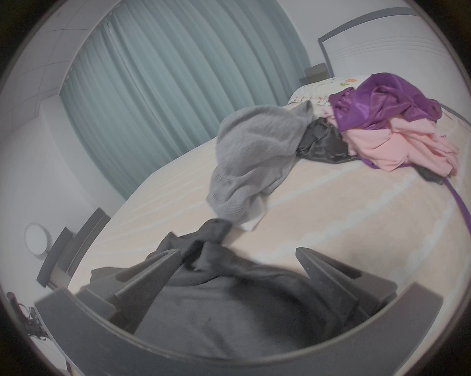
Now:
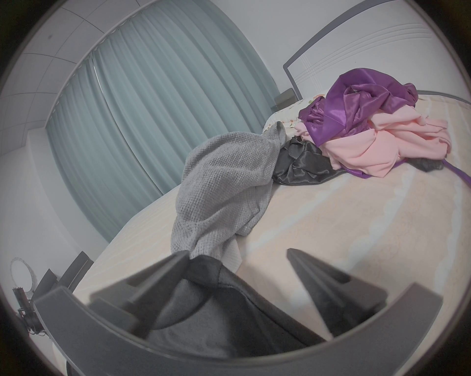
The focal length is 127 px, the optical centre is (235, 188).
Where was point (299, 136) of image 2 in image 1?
[325, 119]
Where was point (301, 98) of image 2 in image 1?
[333, 75]
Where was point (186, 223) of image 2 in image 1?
[226, 177]
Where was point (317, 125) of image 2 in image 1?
[343, 113]
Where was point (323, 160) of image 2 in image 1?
[342, 144]
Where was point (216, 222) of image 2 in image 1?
[249, 179]
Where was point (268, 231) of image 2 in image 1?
[286, 193]
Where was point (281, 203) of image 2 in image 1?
[300, 173]
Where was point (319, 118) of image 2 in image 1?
[346, 107]
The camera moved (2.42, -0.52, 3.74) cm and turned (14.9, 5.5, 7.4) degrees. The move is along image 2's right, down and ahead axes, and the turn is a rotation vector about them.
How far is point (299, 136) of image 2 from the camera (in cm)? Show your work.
In image 1: (325, 119)
Lens distortion: too large to triangulate
Depth by eye ≈ 21.7 cm
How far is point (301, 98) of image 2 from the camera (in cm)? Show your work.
In image 1: (333, 75)
Lens distortion: too large to triangulate
Depth by eye ≈ 86.6 cm
